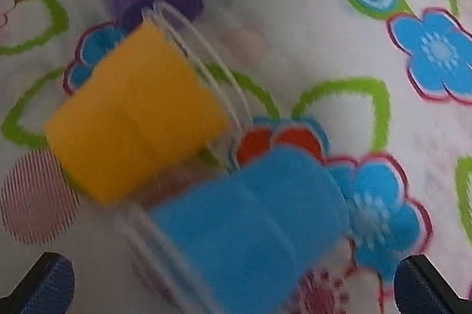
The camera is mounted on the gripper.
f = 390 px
With the camera turned upside down around its lens axis, which side of the orange cup near <135, 119> would the blue cup near <248, 233> be on, left or right?
Options: left | right
left
If you stood in front of the camera facing into its lens, which hand would be on the side of the orange cup near <135, 119>: right or left?
Options: left | right
right
